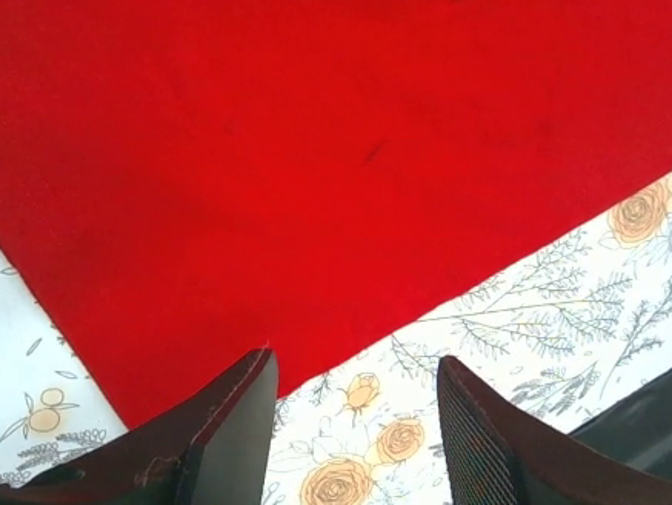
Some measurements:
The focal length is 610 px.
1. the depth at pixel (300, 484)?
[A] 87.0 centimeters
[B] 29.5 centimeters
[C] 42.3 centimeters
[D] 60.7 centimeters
B
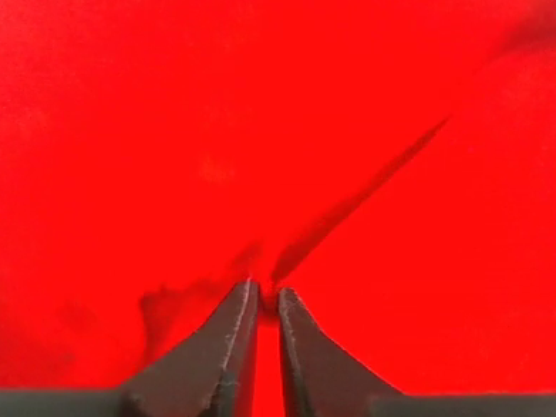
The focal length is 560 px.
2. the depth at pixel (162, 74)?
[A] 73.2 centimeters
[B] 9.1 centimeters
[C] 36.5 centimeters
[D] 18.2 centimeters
D
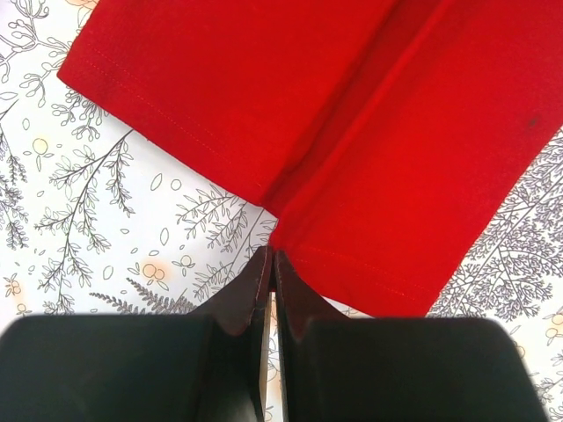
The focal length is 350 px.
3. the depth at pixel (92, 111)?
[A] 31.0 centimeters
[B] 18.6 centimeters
B
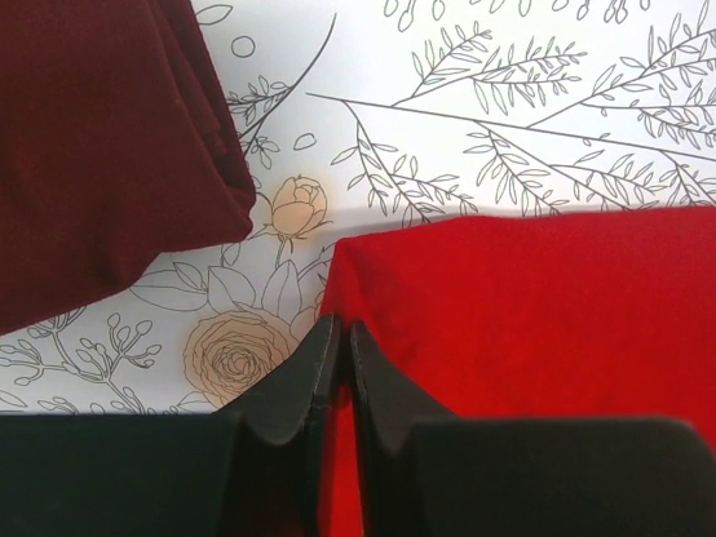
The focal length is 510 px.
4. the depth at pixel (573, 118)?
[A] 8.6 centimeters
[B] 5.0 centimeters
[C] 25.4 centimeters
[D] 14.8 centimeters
D
